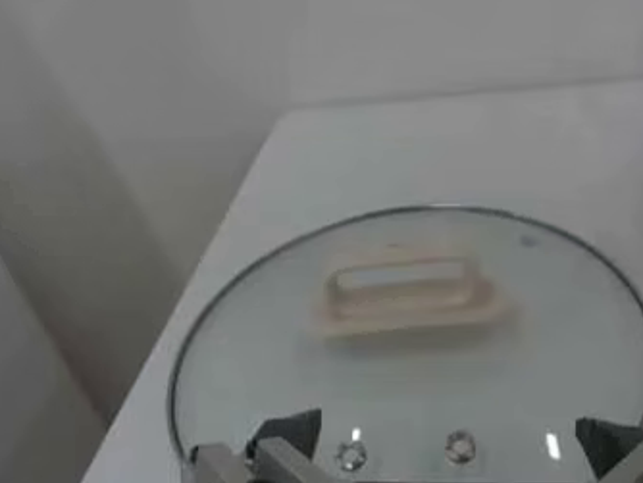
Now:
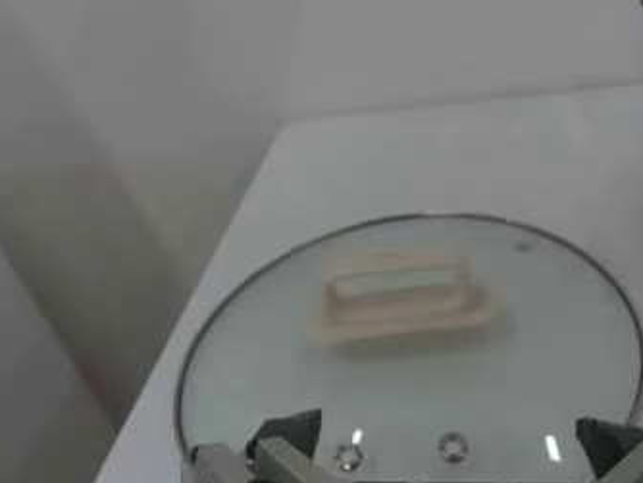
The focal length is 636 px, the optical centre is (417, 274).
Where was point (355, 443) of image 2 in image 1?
[356, 442]
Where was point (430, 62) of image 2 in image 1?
[432, 53]
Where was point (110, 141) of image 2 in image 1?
[103, 130]
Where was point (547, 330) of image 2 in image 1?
[556, 327]
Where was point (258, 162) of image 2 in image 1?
[255, 154]
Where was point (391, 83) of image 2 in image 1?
[393, 75]
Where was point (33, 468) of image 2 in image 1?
[19, 465]
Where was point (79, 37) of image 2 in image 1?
[72, 22]
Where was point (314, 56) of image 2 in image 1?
[314, 45]
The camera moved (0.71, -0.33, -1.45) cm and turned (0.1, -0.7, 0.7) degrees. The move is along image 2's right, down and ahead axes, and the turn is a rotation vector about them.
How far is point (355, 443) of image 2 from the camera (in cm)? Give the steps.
In image 1: (356, 442)
Lens distortion: small
With the camera's turn undone = (356, 442) rotated by (-0.1, 0.7, -0.7) degrees = (366, 444)
Parallax in x = 366 - 355 = 11 px
Pixels from centre = 366 - 417 = -51 px
Depth = (focal length · move right - pixels from centre · move ahead) / parallax = (636 · 0.71 - (-51) · (-1.45)) / 11 = (451.56 - 73.95) / 11 = 377.61 / 11 = 34.3 cm
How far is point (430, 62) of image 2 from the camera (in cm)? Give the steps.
In image 1: (432, 53)
Lens distortion: small
With the camera's turn undone = (432, 53) rotated by (-0.1, 0.7, -0.7) degrees = (437, 54)
Parallax in y = 54 - 62 = -8 px, too small to triangulate
Depth ≈ 65.8 cm
